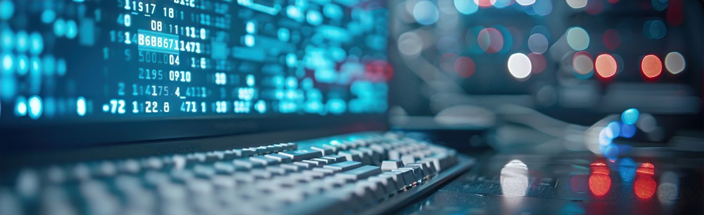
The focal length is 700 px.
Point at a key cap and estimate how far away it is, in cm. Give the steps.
Pixel: (360, 173)
Opposite edges: (336, 176), (381, 169)
Span in the image = sqrt((381 - 336)^2 + (176 - 169)^2) = 46 px
Physical span ≈ 2.1 cm
Depth = focal length * physical span / span in the image = 700 * 2.1 / 46 = 32.0 cm
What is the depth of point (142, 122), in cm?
34.1
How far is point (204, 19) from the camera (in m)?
0.379
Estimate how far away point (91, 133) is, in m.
0.315
